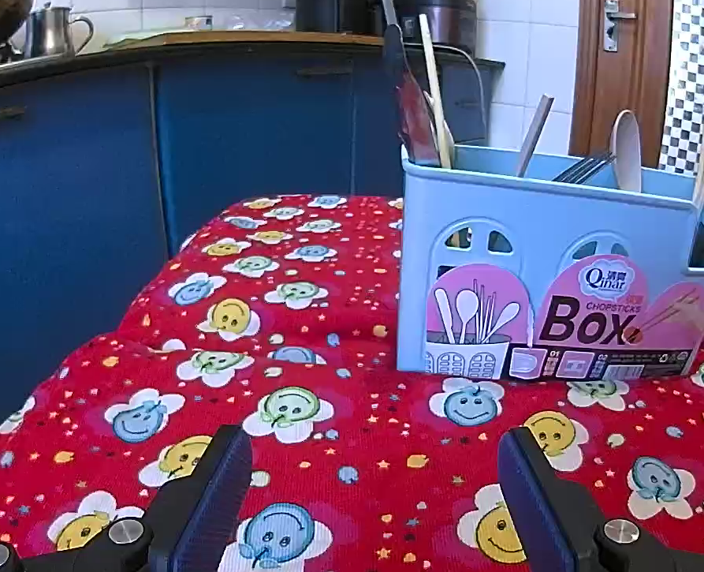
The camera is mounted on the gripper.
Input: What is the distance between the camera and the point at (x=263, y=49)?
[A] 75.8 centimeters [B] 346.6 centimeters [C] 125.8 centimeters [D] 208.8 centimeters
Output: A
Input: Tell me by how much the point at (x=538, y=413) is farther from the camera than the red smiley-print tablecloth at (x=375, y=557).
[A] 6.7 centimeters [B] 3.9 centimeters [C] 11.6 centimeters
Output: A
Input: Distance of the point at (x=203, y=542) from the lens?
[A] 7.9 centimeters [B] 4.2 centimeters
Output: A
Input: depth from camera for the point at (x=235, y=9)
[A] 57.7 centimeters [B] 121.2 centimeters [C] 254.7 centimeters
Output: B
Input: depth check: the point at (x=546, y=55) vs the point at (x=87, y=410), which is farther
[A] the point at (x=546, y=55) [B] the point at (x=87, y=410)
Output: A
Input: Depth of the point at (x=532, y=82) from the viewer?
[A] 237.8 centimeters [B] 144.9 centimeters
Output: B
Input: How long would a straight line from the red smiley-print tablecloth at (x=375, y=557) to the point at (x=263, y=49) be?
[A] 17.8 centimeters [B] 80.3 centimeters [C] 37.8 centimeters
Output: B
